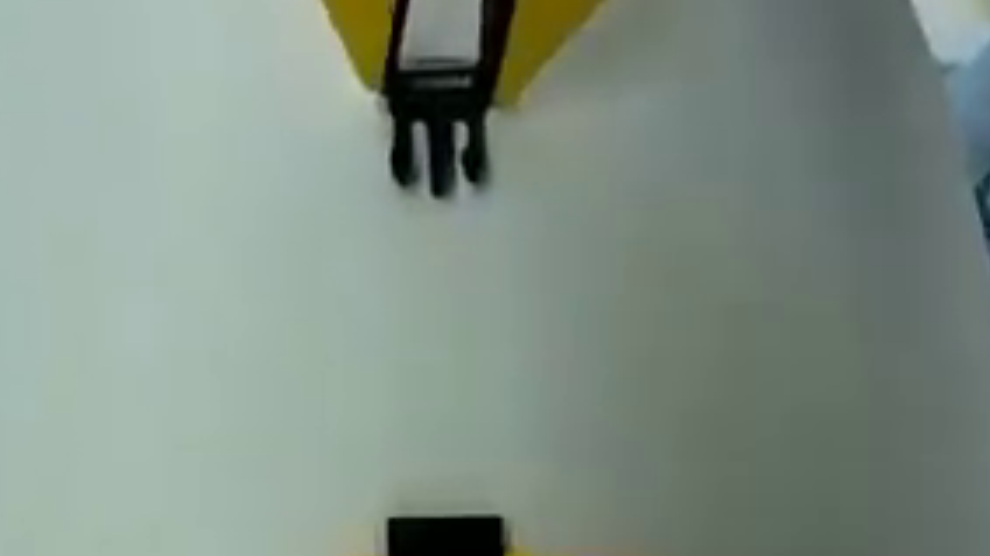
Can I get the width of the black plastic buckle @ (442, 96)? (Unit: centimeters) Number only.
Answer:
2
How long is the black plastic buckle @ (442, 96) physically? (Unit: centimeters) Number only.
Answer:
3
